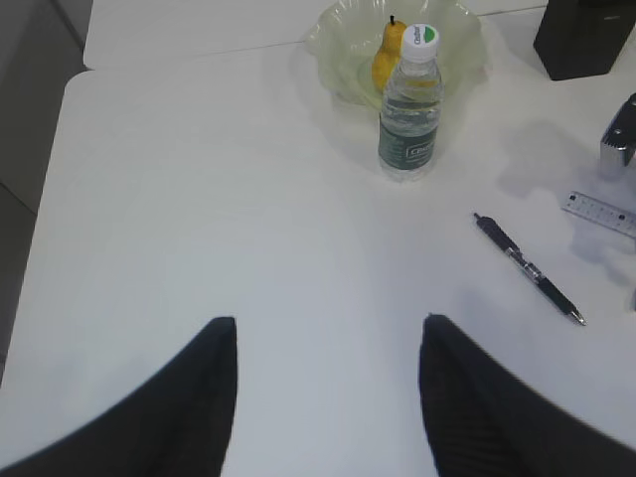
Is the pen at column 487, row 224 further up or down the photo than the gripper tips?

up

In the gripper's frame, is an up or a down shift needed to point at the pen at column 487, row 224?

down

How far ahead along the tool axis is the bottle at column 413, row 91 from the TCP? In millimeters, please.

362 millimeters

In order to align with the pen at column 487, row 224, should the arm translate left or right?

right

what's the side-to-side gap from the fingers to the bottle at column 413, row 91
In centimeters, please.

8.3 centimeters to the right

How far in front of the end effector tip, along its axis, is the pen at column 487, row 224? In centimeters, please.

37.6 centimeters

